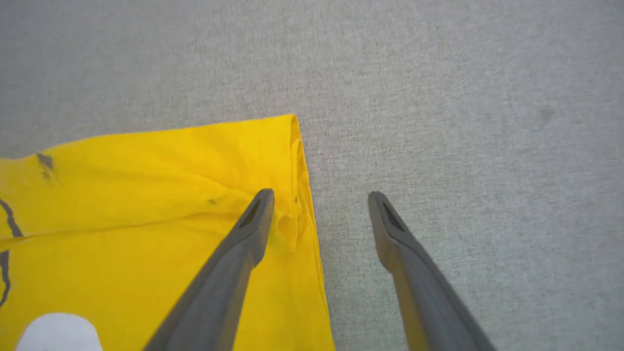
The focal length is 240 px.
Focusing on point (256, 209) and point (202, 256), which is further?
point (202, 256)

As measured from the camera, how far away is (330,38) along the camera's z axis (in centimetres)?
15.7

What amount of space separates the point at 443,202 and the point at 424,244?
0.027 metres

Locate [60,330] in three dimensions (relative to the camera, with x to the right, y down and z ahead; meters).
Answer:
(-0.159, 0.097, 0.140)

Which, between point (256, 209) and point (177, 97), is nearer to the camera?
point (256, 209)

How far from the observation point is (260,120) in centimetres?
14.7

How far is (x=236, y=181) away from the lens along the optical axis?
0.144 m

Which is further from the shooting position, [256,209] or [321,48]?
[321,48]

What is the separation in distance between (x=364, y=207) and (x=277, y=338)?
87 mm

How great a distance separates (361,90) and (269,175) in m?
0.077

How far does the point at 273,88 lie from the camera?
5.94 inches

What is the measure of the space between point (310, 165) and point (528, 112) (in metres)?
0.136

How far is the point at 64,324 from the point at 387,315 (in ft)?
0.654

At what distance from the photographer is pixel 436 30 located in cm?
15.7

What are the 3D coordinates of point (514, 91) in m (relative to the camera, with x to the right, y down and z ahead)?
(0.125, -0.052, 0.147)

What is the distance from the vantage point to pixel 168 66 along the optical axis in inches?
6.37

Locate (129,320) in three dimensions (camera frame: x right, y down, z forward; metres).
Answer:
(-0.112, 0.088, 0.142)

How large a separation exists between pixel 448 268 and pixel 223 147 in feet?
0.484

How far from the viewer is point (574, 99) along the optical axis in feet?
0.473

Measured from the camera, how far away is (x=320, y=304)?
0.130 metres

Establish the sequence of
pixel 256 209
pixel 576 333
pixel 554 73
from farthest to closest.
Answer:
pixel 554 73
pixel 576 333
pixel 256 209

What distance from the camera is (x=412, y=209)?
0.137 m

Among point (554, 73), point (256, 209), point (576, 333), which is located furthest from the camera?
point (554, 73)
